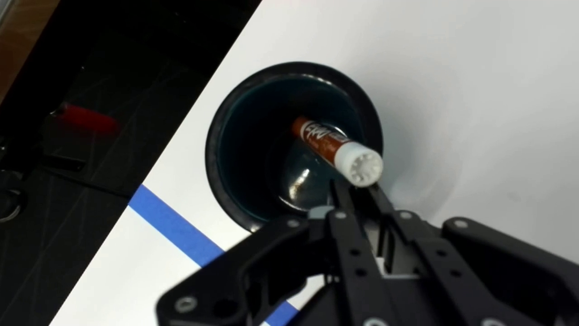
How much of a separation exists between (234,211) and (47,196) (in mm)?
1551

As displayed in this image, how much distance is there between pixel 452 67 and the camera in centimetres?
26.4

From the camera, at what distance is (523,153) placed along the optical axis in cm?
24.4

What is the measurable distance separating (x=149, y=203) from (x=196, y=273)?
0.771 ft

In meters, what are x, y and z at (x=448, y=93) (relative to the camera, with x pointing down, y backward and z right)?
(-0.055, -0.261, 0.124)

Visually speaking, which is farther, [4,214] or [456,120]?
[4,214]

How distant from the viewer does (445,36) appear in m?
0.269

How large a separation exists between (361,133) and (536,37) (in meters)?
0.181

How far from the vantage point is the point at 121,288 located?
0.985ft

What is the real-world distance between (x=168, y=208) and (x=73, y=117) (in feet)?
0.728

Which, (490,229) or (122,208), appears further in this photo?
(122,208)

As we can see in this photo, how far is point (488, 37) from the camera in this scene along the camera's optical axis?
261mm

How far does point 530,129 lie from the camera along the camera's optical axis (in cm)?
24.5

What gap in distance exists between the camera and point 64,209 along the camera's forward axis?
53.36 inches

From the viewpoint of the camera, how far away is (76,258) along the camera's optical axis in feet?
4.308

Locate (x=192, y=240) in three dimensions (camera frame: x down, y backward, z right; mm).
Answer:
(67, -291, -86)

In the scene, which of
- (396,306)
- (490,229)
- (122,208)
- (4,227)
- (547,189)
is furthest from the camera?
(4,227)

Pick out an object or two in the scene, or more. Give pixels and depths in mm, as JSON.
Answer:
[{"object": "mug", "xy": [246, 149], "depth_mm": 231}, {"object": "rust-brown marker", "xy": [331, 147], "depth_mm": 171}]
